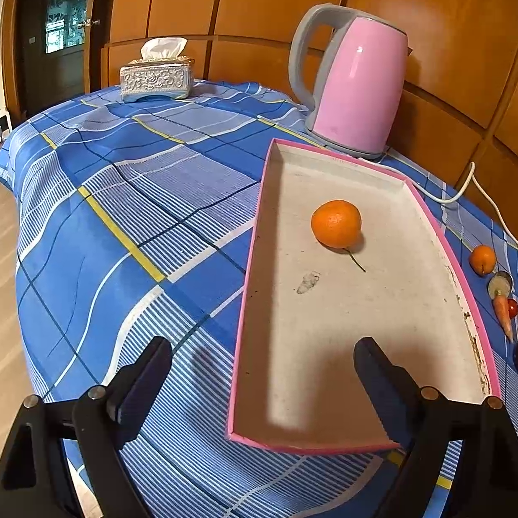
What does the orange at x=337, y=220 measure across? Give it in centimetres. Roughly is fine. 4 cm
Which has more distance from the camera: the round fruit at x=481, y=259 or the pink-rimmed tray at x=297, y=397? the round fruit
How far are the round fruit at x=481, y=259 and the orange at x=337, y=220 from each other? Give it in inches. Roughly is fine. 9 in
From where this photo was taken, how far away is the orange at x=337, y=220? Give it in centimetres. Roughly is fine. 18 cm
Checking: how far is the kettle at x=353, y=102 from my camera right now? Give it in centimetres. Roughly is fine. 30 cm
